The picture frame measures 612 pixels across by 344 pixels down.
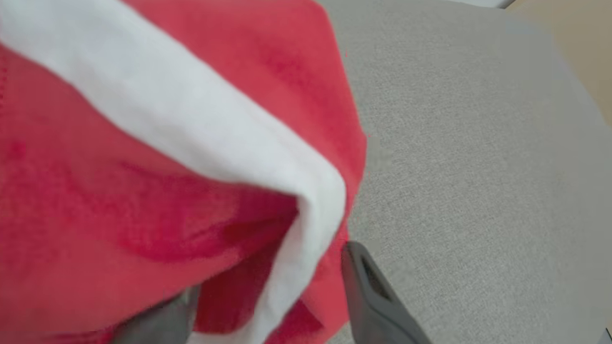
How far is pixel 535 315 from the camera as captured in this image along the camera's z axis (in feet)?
0.835

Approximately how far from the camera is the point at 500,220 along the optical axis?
0.912ft

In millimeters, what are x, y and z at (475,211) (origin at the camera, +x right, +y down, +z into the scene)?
(128, 30, 269)

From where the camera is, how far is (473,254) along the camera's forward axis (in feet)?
0.814

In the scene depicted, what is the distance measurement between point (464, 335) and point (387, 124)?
15.2cm

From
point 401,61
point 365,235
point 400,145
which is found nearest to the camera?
point 365,235

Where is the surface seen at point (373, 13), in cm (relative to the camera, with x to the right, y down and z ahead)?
(5.5, -13.2, 32.0)

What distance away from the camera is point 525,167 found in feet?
1.073

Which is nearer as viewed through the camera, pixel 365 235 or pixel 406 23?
pixel 365 235

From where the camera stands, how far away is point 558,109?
408 mm

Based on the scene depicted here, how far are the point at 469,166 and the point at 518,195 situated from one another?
57 mm

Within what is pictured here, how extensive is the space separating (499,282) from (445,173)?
0.291 ft

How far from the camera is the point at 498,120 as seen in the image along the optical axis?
0.338 m

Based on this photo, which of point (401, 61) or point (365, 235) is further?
point (401, 61)

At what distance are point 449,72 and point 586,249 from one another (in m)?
0.206

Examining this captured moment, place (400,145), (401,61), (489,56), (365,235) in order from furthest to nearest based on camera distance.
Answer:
(489,56)
(401,61)
(400,145)
(365,235)

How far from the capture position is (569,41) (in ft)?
2.895

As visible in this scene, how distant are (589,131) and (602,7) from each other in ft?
2.126

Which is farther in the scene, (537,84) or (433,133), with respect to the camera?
(537,84)

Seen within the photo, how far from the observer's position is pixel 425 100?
0.299 meters

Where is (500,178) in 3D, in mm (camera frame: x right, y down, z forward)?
(162, 7, 302)

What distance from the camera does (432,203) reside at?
0.251 metres

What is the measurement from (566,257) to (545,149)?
0.110m
